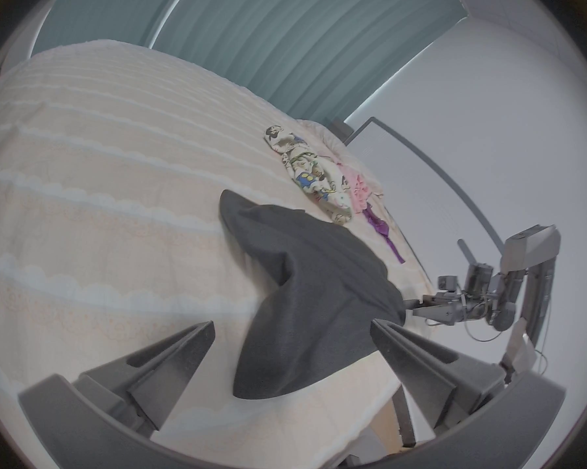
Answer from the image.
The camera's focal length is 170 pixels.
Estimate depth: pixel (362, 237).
I'd estimate 17.0 inches.

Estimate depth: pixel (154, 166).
I'd estimate 5.7 inches.

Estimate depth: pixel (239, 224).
I'd estimate 6.2 inches.

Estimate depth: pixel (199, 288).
I'd estimate 4.5 inches.

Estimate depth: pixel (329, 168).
I'd estimate 15.1 inches.

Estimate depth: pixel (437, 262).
I'd estimate 28.0 inches.

